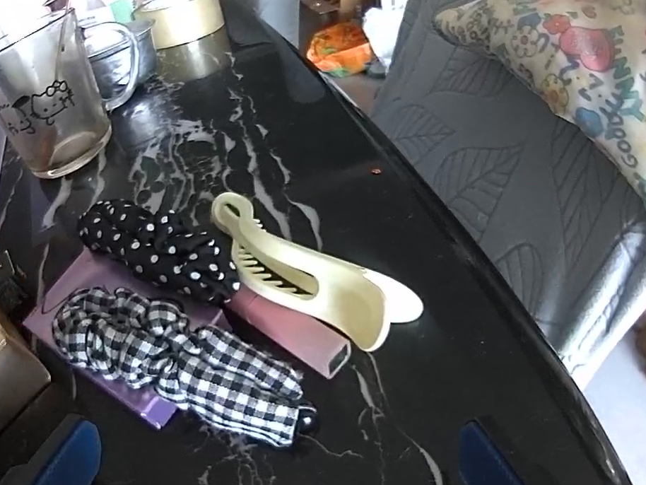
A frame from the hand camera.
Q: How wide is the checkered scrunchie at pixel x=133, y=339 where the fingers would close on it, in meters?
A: 0.027
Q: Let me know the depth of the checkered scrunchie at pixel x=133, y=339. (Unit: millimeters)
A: 131
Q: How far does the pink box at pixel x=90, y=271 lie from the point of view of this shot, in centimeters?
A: 19.0
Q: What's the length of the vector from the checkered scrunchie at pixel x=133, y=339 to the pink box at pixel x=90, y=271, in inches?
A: 3.0
